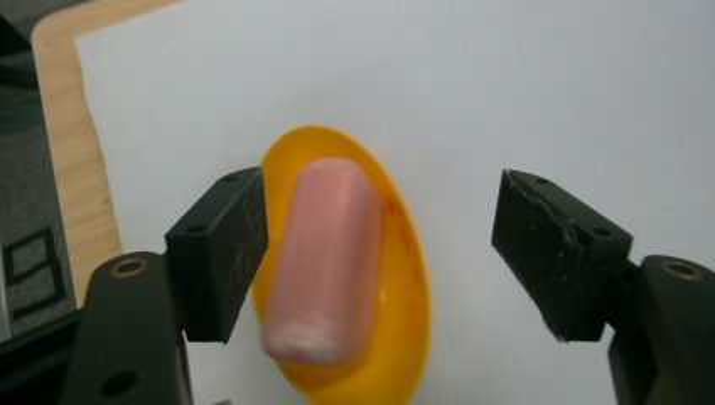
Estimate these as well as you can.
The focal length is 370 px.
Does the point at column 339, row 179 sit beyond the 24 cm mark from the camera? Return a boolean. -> False
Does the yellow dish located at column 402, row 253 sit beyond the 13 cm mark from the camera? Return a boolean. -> True
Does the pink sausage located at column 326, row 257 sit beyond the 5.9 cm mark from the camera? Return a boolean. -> True
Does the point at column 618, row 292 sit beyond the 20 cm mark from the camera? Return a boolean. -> False
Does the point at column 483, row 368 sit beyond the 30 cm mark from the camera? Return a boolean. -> False
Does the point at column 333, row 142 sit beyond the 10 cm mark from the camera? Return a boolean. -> True
